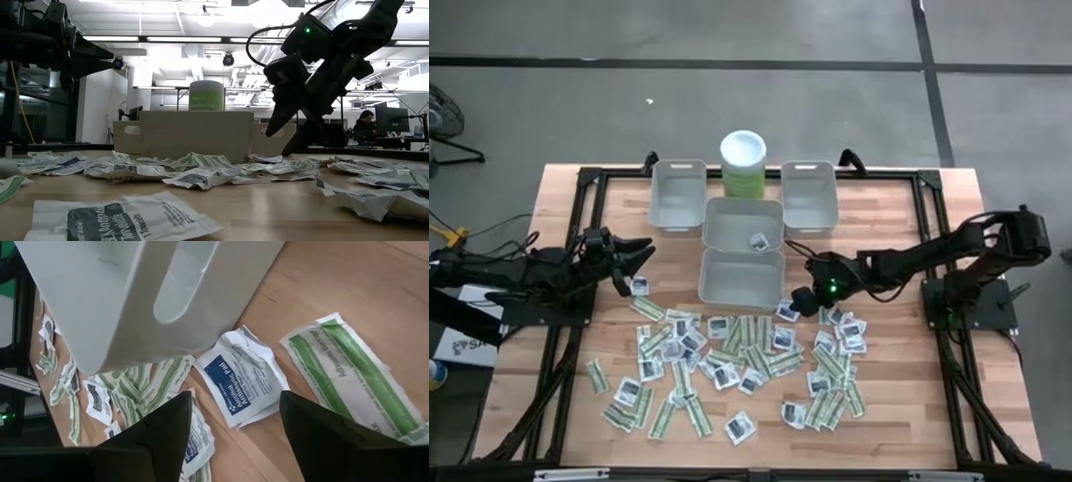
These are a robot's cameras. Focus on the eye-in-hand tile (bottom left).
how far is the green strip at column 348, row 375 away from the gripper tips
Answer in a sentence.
Distance from the claw tips to the green strip at column 348, row 375 is estimated at 0.053 meters.
